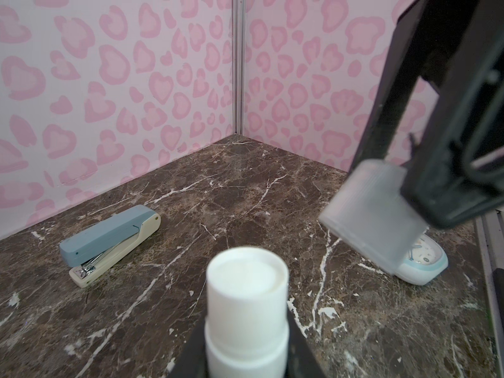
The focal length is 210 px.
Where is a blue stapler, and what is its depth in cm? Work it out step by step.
Pixel: (98, 246)
Edges: (97, 223), (123, 257)
Span in the image = sqrt((123 - 97)^2 + (257 - 223)^2) = 43 px
Physical span: about 6.7 cm
Distance from the camera = focal length * physical span / span in the image = 210 * 6.7 / 43 = 32.7 cm
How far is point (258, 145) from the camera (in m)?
0.742
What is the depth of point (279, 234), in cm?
41.5
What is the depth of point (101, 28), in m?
0.438
